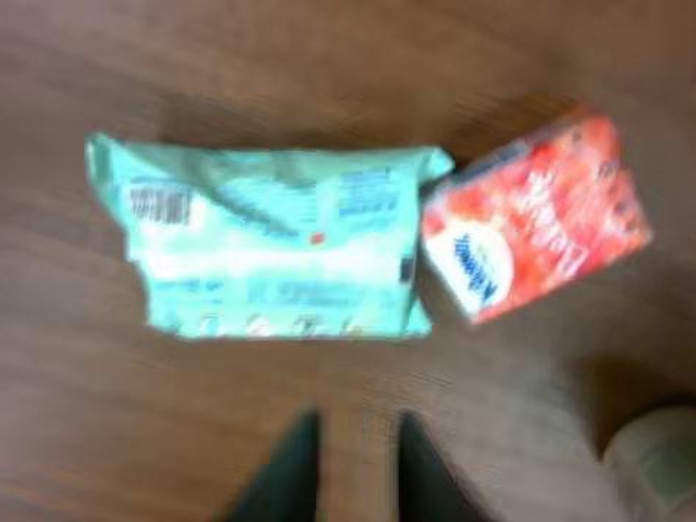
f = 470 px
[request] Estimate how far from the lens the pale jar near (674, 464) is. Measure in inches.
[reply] About 8.1 in.
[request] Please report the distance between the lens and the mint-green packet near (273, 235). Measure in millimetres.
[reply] About 161 mm.
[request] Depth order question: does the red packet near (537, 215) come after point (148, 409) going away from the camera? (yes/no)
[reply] No.
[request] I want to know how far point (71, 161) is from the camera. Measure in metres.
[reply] About 0.190 m.
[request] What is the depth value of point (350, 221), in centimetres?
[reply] About 16.0 cm.
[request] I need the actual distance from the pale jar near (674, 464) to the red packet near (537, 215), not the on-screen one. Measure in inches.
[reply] About 5.5 in.
